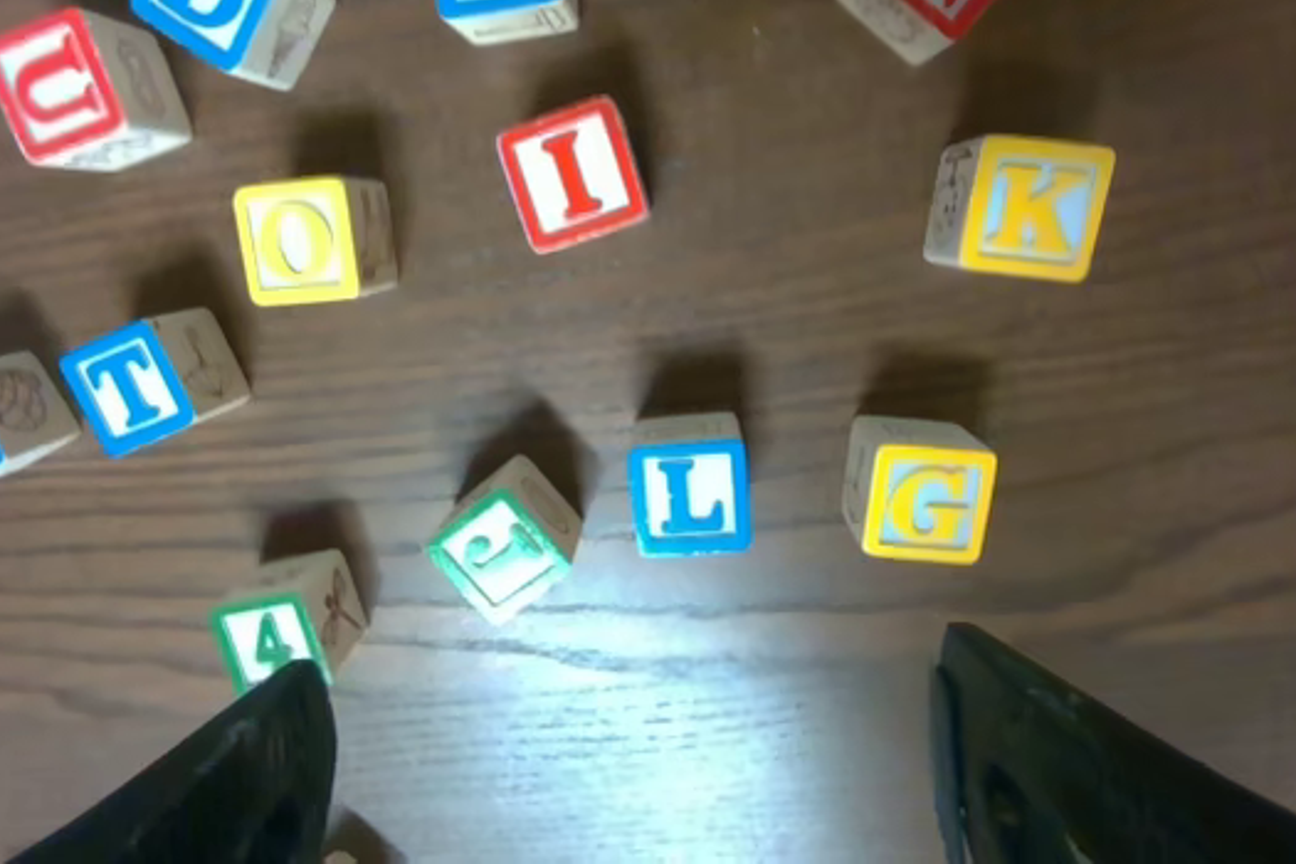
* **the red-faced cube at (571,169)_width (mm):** 31
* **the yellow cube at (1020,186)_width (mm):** 37
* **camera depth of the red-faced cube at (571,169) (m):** 0.191
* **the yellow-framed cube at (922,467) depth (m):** 0.200
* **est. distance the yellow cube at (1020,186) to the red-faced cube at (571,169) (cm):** 10.4
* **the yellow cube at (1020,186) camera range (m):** 0.183
